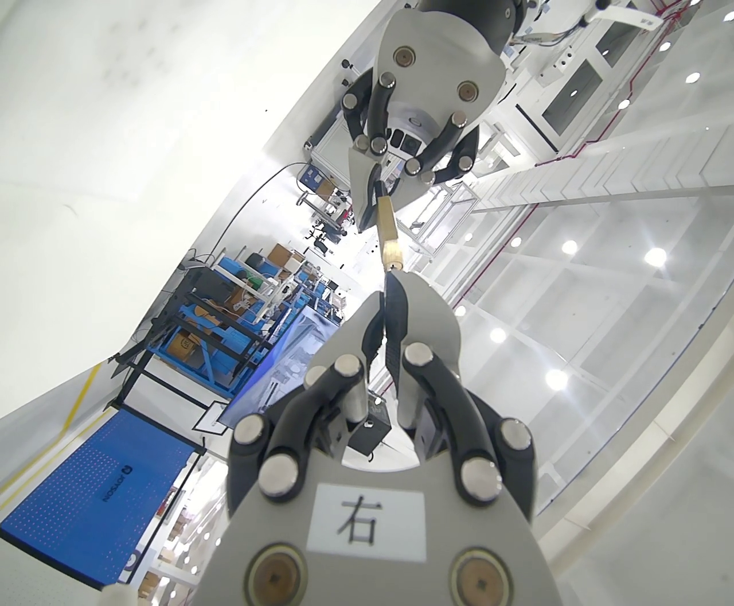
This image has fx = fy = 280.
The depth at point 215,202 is 0.49 metres.
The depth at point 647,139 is 3.56 metres.
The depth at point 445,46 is 0.14 metres.
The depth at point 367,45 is 2.37 metres.
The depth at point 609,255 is 3.62 metres.
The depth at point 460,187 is 3.19 metres.
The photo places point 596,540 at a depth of 1.96 metres.
